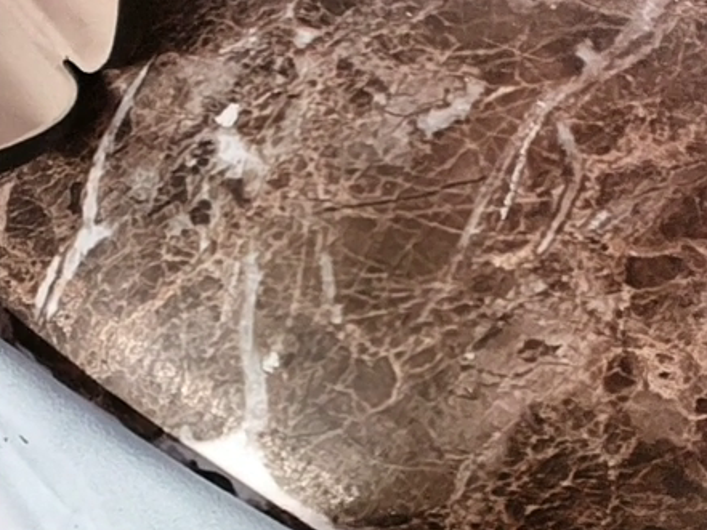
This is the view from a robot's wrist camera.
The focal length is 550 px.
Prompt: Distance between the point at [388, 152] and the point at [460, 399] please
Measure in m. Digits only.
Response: 0.049

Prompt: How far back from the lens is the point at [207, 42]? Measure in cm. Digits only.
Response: 12.3

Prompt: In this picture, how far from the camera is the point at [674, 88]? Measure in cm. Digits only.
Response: 9.4

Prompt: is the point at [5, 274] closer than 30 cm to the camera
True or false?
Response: True

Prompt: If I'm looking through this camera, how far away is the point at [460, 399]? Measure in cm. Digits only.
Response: 9.7

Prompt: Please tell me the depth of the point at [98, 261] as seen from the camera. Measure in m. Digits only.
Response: 0.123

